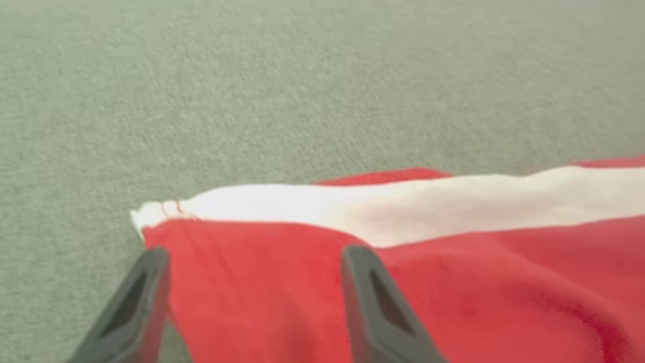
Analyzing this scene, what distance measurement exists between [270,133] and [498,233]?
0.353ft

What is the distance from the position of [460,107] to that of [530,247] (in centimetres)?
11.3

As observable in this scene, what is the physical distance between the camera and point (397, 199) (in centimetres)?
20.0

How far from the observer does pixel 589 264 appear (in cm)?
19.2

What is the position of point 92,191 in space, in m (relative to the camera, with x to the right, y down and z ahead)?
(-0.093, 0.003, 0.205)

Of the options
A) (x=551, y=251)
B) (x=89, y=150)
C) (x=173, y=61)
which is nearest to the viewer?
(x=551, y=251)

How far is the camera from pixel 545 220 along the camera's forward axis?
0.213 metres

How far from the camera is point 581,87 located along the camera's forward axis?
0.327 meters

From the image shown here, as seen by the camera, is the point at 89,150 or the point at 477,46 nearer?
the point at 89,150

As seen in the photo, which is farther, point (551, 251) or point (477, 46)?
point (477, 46)

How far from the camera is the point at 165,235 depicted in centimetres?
16.9

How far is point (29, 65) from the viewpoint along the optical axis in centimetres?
25.8

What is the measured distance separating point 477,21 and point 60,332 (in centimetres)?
32.1

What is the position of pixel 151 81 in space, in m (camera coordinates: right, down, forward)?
(-0.085, -0.050, 0.262)

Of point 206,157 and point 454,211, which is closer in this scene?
point 454,211

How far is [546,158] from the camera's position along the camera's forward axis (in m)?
0.273

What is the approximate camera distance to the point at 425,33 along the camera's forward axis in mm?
346

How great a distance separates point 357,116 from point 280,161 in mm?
53

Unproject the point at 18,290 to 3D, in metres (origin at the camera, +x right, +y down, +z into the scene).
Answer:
(-0.106, 0.038, 0.170)

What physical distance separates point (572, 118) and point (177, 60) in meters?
0.211

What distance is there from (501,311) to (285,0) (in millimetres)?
255

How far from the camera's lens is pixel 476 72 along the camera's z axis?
319mm

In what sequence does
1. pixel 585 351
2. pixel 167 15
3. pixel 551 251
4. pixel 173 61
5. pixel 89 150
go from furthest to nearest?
pixel 167 15, pixel 173 61, pixel 89 150, pixel 551 251, pixel 585 351
